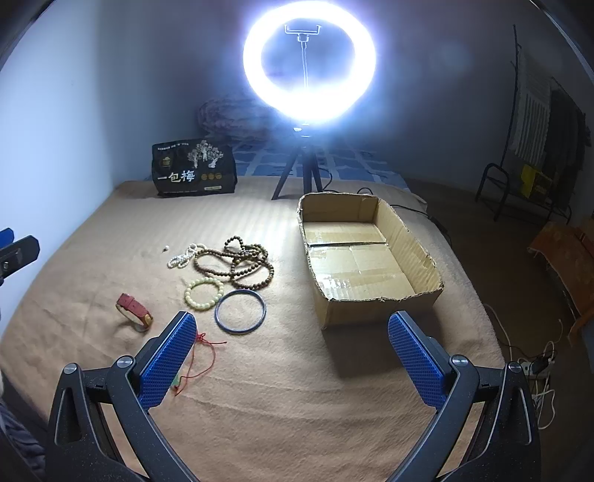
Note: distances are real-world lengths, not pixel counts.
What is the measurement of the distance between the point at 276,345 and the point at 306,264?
0.148m

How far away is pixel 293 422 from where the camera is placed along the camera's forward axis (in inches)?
7.15

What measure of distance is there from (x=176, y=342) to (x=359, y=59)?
1.576ft

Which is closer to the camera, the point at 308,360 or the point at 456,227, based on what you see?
the point at 308,360

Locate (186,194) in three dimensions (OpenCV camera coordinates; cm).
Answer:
(-29.1, -14.2, 57.0)

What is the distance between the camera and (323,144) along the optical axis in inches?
42.83

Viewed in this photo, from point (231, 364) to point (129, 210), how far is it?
0.529 metres

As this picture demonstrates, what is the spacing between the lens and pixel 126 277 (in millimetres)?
327

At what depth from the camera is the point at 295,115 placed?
41.3cm

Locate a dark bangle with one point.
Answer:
(240, 311)

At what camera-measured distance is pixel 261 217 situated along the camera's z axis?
485 millimetres

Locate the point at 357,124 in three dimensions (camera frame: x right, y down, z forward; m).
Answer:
(0.469, -0.874, 1.429)

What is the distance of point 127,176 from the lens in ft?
2.170

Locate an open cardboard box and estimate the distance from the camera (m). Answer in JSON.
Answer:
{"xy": [415, 255], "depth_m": 0.320}

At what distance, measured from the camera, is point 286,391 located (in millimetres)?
210

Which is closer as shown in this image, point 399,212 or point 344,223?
point 344,223

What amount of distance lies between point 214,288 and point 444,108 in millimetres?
1898

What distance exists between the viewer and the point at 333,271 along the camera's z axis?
351 millimetres

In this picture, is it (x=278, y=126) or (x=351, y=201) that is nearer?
(x=351, y=201)
